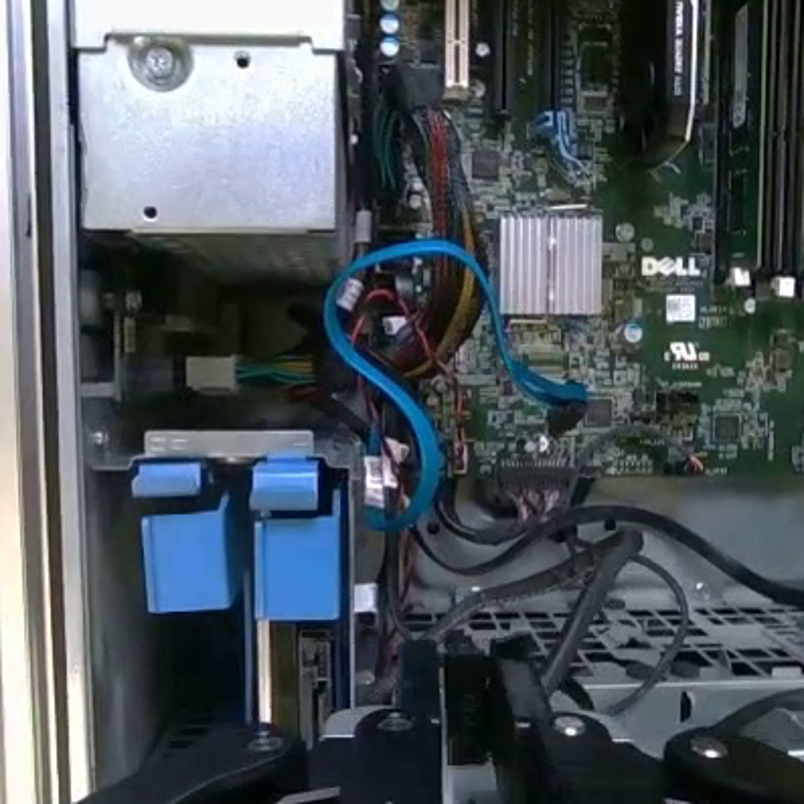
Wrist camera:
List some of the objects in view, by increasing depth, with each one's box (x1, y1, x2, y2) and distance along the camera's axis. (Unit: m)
black cable: [302, 389, 371, 441]; 0.306 m
silver heatsink: [498, 213, 604, 316]; 0.342 m
black cable: [435, 480, 531, 547]; 0.348 m
black cable: [569, 423, 699, 504]; 0.357 m

